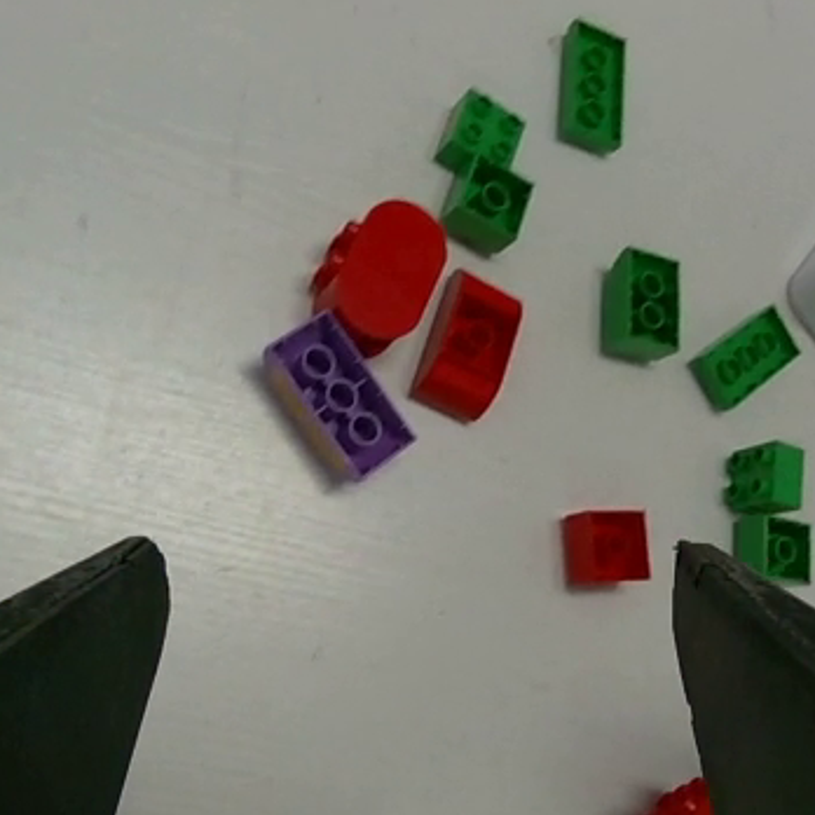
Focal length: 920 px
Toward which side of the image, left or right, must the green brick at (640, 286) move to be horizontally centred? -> left
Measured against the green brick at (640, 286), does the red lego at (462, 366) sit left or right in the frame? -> left
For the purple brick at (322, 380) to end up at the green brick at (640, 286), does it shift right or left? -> right
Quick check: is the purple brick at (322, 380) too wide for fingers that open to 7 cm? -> no
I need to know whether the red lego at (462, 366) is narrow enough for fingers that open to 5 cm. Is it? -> yes
